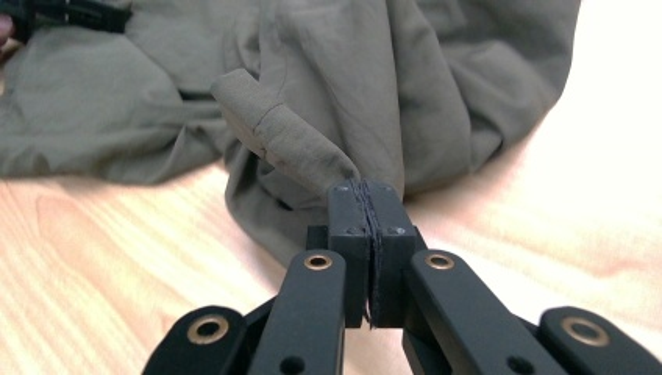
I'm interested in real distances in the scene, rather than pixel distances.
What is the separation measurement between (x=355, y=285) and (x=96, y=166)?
194mm

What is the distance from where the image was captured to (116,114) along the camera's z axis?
0.22 metres

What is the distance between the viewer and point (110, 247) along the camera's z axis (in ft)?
0.59

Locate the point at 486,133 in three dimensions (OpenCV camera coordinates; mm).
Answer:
(77, -26, 166)

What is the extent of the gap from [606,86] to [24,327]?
328 millimetres

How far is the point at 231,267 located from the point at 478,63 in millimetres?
164

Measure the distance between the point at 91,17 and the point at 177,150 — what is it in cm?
18.1

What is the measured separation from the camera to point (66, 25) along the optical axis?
10.93 inches

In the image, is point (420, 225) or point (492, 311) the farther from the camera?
point (420, 225)

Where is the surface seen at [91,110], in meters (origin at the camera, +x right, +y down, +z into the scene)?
(-0.160, -0.052, 0.226)

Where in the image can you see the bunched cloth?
(375, 77)

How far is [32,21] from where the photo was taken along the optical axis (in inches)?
10.18

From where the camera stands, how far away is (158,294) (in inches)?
6.30

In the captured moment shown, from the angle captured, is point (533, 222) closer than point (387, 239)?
No

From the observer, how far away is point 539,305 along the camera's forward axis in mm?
133

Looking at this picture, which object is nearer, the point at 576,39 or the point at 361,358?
the point at 361,358

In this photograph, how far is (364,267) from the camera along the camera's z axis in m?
0.08

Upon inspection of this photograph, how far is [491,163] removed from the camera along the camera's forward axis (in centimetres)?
17.4
